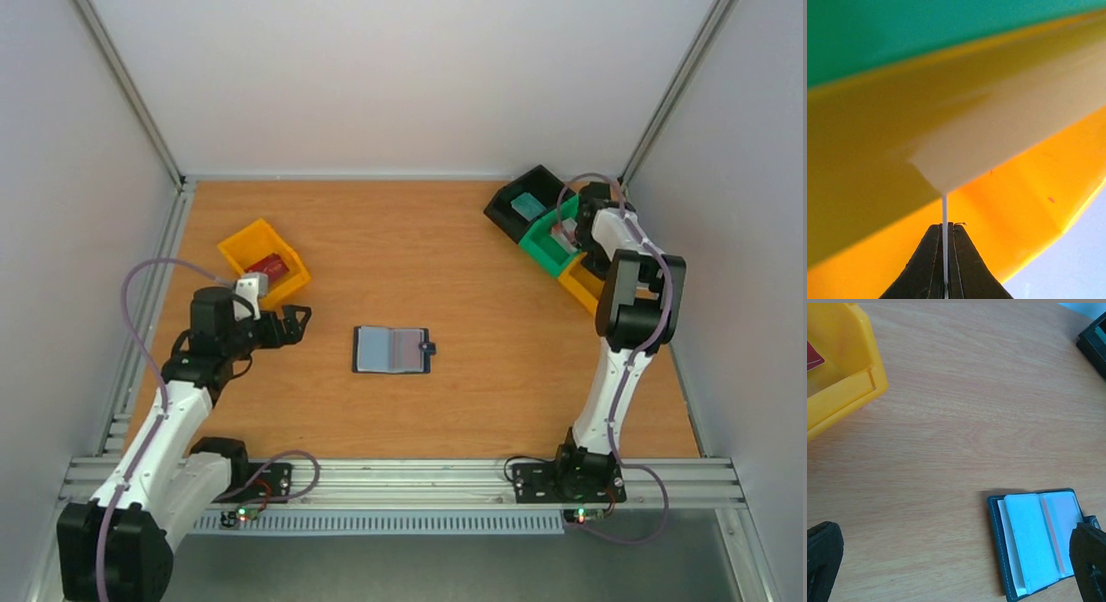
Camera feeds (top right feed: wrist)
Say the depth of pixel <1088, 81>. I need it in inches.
2.8 in

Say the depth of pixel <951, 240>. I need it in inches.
3.0 in

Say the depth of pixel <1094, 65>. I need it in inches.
2.7 in

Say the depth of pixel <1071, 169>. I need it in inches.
4.0 in

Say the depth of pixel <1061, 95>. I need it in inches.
2.9 in

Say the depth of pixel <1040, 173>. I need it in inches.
4.5 in

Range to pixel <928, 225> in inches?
4.7 in

